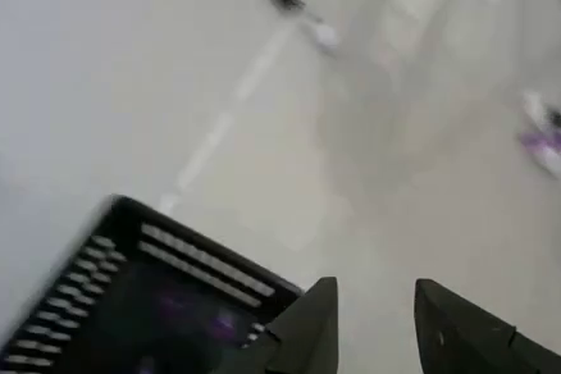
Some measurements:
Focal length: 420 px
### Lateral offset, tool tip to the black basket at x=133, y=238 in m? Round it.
0.12 m left

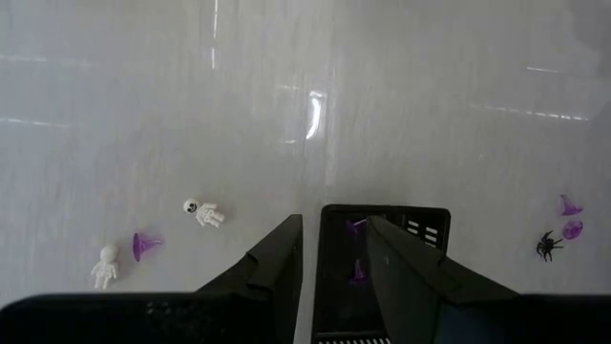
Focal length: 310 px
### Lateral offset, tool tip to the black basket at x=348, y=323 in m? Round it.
0.03 m right

